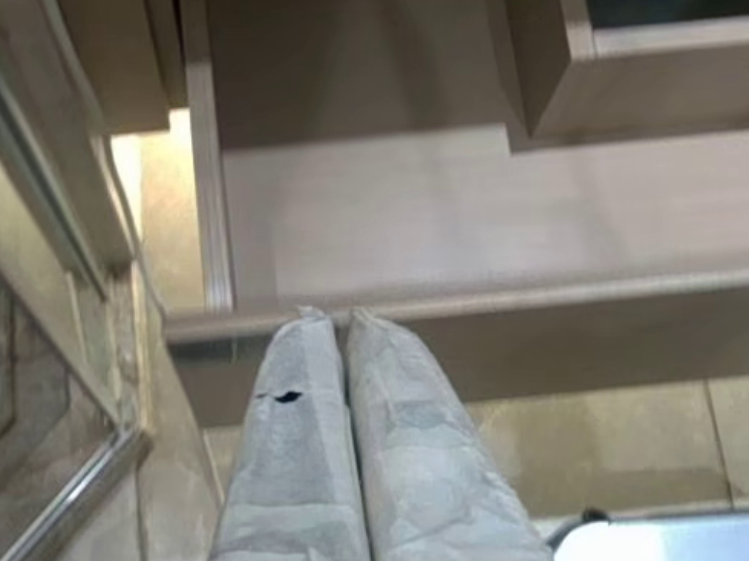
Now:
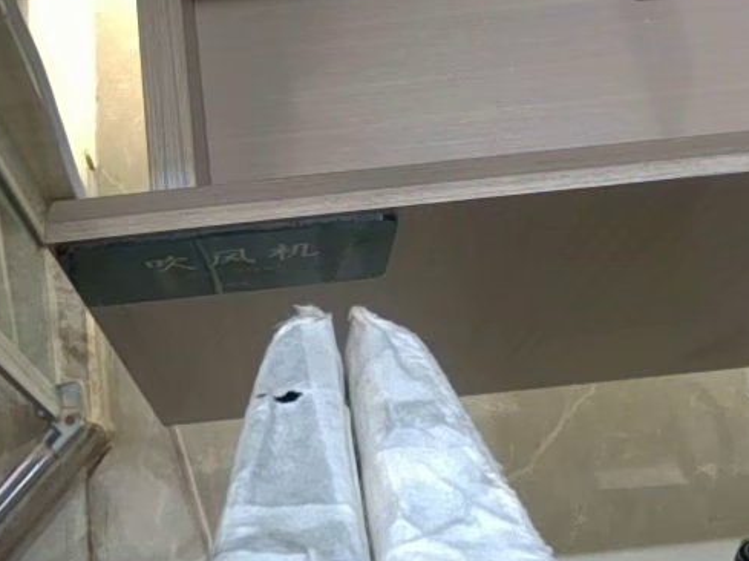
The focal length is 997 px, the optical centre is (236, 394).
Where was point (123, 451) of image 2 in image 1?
[162, 449]
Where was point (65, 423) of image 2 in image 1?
[123, 429]
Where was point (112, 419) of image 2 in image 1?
[155, 426]
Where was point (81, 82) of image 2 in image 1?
[128, 172]
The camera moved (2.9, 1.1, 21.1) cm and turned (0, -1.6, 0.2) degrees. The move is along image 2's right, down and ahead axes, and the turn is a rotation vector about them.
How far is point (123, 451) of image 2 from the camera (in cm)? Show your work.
Match in image 1: (162, 449)
Lens distortion: small
Without the rotation = (162, 449) rotated by (0, 1.6, -0.2) degrees = (190, 449)
Shift in x = 190 − 123 = 67 px
Pixels from centre = 190 − 236 = -46 px
Depth = (focal length × move right − pixels from centre × move ahead) ÷ shift = (997 × 2.9 − (-46) × 21.1) ÷ 67 = (2891.3 − (-970.6)) ÷ 67 = 3861.9 ÷ 67 = 57.6 cm
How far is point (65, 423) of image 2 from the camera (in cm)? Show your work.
Match in image 1: (123, 429)
Lens distortion: small
Without the rotation = (123, 429) rotated by (0, 1.6, -0.2) degrees = (151, 429)
Shift in x = 151 − 65 = 86 px
Pixels from centre = 151 − 236 = -85 px
Depth = (focal length × move right − pixels from centre × move ahead) ÷ shift = (997 × 2.9 − (-85) × 21.1) ÷ 86 = (2891.3 − (-1793.5)) ÷ 86 = 4684.8 ÷ 86 = 54.5 cm
